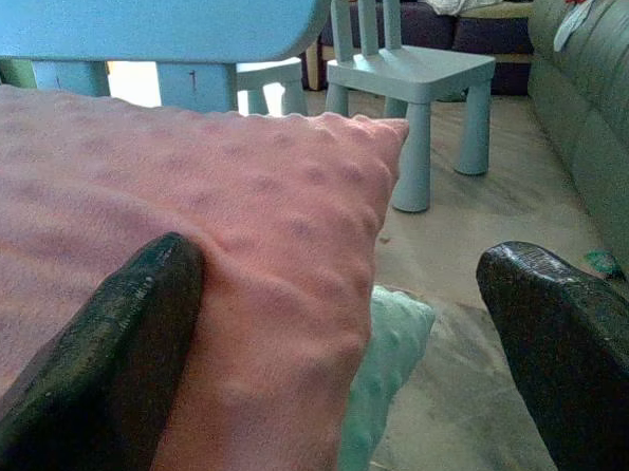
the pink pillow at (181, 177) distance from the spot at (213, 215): 0.9 in
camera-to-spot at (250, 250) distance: 4.6 in
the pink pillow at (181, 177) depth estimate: 5.4 in
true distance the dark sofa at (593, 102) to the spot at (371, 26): 21.2 in
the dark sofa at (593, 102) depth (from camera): 32.0 in
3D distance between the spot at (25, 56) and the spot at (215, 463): 11.9 in
